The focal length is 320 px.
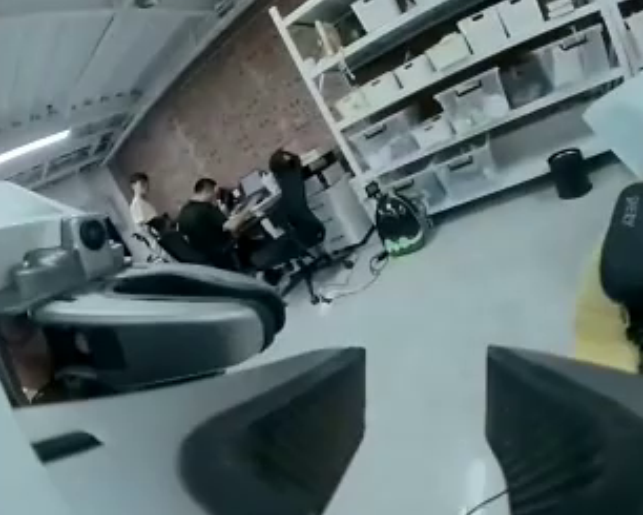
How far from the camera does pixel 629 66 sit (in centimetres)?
99.5

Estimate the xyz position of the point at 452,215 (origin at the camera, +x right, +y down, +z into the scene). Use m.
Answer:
(0.957, -0.292, 2.199)

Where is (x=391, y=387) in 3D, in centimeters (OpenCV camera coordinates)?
(26.3, 54.3, 128.7)

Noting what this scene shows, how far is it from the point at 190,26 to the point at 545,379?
3.917 m

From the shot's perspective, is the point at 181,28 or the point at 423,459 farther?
the point at 181,28

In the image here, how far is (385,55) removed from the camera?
215.1 centimetres

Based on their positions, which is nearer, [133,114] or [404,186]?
[404,186]

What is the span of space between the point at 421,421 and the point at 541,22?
2.076 meters

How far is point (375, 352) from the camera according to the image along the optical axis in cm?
152.6

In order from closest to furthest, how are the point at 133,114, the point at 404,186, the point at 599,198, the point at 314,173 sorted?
the point at 599,198 < the point at 404,186 < the point at 314,173 < the point at 133,114

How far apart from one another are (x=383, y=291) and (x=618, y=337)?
5.757 ft

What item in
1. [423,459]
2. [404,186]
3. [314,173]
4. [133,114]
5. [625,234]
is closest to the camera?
[625,234]

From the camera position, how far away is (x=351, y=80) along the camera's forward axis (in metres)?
2.373

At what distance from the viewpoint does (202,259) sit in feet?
8.909

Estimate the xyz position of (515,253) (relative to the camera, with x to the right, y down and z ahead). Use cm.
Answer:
(97.2, 1.3, 142.4)

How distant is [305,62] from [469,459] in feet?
7.578

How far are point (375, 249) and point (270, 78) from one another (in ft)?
6.215

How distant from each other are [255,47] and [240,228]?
66.98 inches

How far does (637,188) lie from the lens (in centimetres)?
20.0

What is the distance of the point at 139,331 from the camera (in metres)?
0.128

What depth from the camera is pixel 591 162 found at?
154.7cm

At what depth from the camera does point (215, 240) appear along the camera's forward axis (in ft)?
8.776

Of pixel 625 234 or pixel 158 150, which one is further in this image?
pixel 158 150
